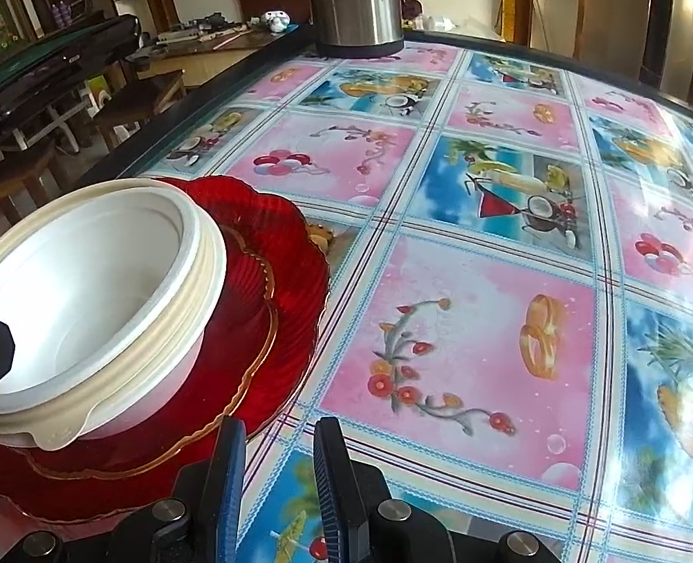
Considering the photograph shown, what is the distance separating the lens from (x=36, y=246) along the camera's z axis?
7.11 inches

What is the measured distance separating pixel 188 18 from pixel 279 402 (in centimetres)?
306.8

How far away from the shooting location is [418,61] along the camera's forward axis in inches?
19.60

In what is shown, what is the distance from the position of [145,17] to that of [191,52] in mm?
711

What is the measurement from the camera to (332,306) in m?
0.23

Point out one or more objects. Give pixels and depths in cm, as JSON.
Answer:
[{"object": "flowery plastic tablecloth", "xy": [490, 320], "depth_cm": 21.5}]

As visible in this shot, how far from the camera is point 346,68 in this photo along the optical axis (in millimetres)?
483

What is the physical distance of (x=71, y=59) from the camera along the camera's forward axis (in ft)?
4.13

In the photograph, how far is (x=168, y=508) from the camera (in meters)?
0.07

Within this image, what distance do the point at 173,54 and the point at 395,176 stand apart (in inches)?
97.60

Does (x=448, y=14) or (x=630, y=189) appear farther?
(x=448, y=14)

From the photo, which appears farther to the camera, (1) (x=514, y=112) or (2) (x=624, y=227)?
(1) (x=514, y=112)

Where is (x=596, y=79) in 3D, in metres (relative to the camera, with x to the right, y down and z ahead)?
(0.373, -0.299, 0.494)

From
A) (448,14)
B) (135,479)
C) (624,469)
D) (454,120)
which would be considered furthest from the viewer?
(448,14)

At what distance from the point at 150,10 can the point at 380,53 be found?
8.876 ft

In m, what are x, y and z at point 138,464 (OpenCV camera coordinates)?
(-0.077, 0.069, 0.136)

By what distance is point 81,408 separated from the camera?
11.1cm

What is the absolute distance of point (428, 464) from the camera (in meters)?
0.17
